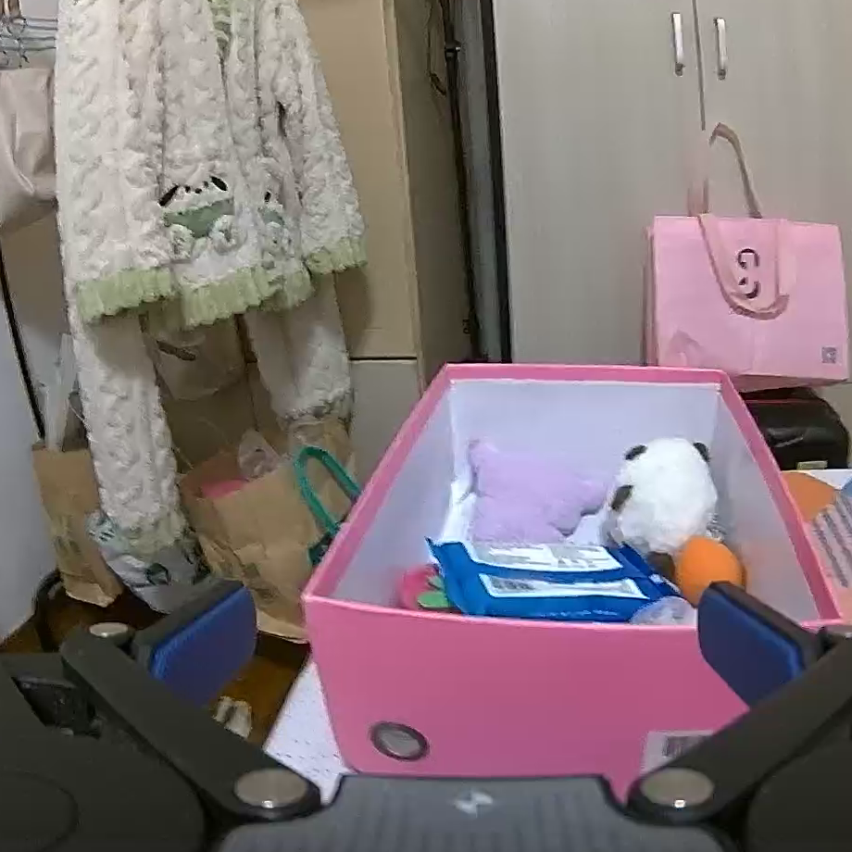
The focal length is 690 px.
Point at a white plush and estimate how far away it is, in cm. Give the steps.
Pixel: (664, 500)
Edge pixels: (609, 497), (717, 497)
Size in the image = 717 − 609 = 108 px
Actual size ≈ 7.1 cm
Depth = focal length × actual size ÷ size in the image = 690 × 7.1 ÷ 108 = 45.4 cm
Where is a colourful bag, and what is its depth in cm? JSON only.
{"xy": [746, 299], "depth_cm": 101.3}
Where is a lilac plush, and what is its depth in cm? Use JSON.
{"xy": [531, 495], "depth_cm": 47.5}
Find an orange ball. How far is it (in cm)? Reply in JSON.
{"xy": [705, 563], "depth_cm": 35.0}
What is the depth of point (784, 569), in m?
0.306
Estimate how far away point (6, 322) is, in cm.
120.6
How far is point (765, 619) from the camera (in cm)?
10.7
